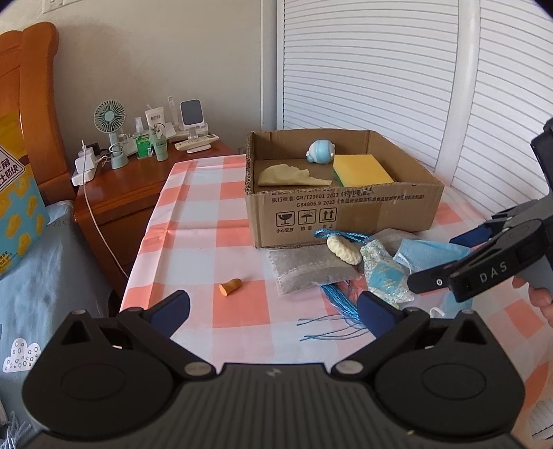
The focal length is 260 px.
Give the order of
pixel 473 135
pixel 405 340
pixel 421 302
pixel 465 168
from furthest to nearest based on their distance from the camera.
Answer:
pixel 465 168, pixel 473 135, pixel 421 302, pixel 405 340

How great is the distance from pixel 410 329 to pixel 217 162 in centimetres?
48.6

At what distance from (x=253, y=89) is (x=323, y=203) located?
885 mm

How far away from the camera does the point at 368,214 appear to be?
28.4 centimetres

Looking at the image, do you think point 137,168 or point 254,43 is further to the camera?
point 254,43

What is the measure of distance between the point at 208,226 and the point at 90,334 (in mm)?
279

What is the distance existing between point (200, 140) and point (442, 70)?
668 millimetres

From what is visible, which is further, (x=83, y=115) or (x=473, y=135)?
(x=83, y=115)

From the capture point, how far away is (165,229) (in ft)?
1.07

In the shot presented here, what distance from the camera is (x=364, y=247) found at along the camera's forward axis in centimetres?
26.3

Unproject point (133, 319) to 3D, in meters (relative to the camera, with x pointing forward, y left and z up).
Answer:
(0.080, 0.051, -0.033)

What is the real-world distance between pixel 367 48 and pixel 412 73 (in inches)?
6.19

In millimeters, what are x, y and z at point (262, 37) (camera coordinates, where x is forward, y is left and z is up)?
(813, 41, 768)

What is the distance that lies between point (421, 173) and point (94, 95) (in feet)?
3.15

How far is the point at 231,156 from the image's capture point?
519mm

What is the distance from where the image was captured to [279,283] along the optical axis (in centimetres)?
25.5

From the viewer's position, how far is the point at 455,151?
427 millimetres

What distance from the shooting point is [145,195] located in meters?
0.55

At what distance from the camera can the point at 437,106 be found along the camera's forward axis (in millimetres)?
451

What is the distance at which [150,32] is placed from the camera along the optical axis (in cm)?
61.1

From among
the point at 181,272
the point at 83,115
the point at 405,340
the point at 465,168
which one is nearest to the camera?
the point at 405,340

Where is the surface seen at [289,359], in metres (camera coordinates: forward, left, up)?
(0.197, -0.013, -0.108)

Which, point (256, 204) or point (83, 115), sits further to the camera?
point (83, 115)
